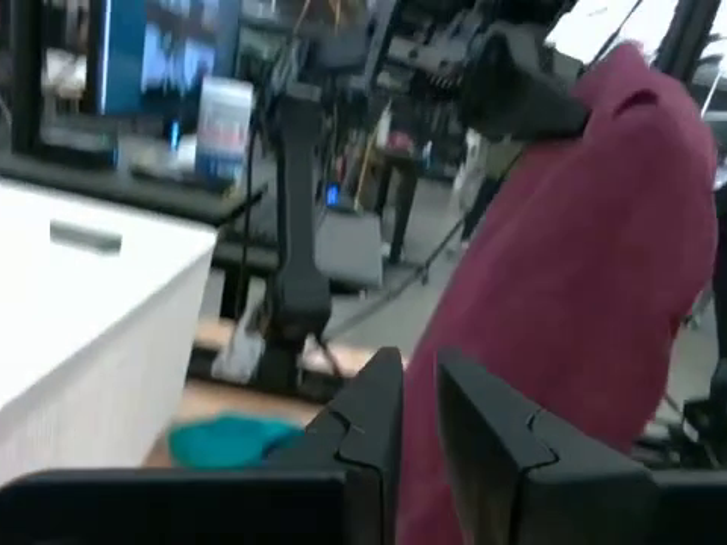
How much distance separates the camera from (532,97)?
10.35 inches

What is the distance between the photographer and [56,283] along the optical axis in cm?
54.7

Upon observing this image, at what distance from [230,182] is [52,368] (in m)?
0.851

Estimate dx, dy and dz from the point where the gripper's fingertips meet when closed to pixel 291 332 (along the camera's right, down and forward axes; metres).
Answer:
(-0.105, 0.058, 0.534)

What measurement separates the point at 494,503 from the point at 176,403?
544mm

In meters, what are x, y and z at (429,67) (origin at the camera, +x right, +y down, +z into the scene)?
(0.038, -0.119, 0.284)

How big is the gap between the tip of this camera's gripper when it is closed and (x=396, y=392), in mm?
28

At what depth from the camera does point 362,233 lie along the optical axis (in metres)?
1.223

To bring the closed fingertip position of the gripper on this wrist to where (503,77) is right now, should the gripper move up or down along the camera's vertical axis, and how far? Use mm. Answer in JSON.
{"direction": "up", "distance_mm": 129}

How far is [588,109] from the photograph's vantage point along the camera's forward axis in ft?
0.800

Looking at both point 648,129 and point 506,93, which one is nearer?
point 648,129

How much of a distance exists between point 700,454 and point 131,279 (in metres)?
0.782

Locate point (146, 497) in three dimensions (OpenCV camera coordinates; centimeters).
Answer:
(-1.6, 1.7, 3.6)

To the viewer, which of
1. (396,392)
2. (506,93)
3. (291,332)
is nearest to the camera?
(396,392)

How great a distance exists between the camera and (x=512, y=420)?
7.0cm

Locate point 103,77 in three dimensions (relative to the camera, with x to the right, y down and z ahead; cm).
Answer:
(-43.3, -32.5, 81.9)

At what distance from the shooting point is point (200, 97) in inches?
46.02

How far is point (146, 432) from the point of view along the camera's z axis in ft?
1.515

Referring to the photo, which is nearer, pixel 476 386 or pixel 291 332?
pixel 476 386

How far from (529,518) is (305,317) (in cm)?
56.9

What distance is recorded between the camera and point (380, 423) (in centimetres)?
7.0

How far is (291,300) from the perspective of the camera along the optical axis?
60.6 cm

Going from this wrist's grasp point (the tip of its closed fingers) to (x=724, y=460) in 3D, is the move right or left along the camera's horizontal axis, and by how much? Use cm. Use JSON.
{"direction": "right", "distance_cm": 48.6}

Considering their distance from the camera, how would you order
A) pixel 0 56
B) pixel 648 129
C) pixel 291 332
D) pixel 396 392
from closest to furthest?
pixel 396 392 → pixel 648 129 → pixel 291 332 → pixel 0 56

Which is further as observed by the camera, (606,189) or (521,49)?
(521,49)

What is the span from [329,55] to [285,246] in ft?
0.750

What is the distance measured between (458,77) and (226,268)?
74.4cm
